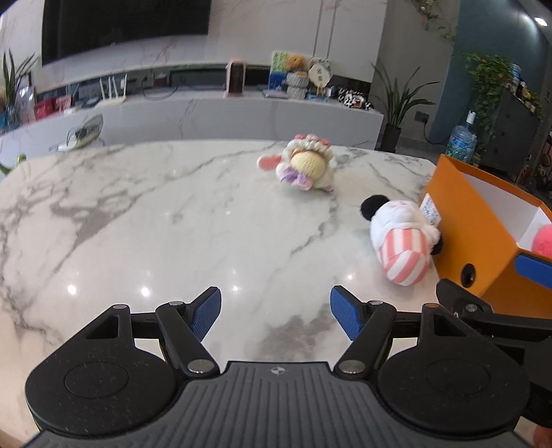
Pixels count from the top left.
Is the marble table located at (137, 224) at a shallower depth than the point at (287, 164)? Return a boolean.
true
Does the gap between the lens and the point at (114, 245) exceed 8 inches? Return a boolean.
true
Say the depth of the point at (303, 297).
23.9 centimetres or so.
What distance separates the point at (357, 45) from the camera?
It's 138.1 centimetres away.
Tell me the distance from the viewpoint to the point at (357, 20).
Depth: 125.0 centimetres.
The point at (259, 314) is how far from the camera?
Maybe 22.0 centimetres.
